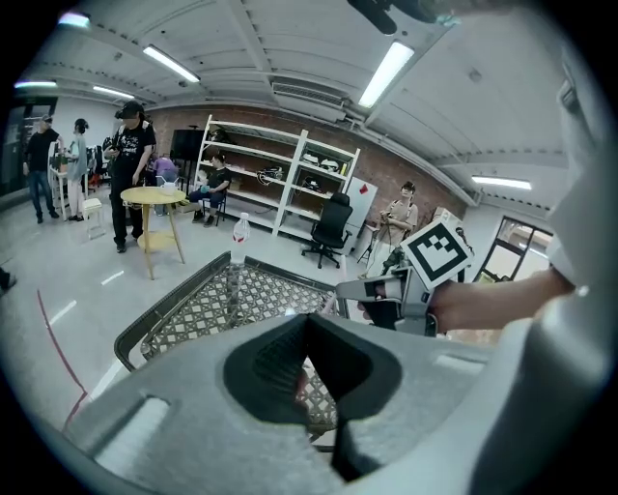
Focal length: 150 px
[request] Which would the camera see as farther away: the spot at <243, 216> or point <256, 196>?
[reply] point <256, 196>
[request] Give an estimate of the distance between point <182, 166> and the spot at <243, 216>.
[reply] 388 centimeters
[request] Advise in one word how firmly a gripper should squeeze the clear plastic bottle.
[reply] Gently
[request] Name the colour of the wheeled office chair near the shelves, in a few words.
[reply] Black
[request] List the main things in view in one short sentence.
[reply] There are several people, a round wooden table, white shelves, an office chair, a clear bottle, a patterned tray-like surface, a square black-and-white marker and gripper jaws.
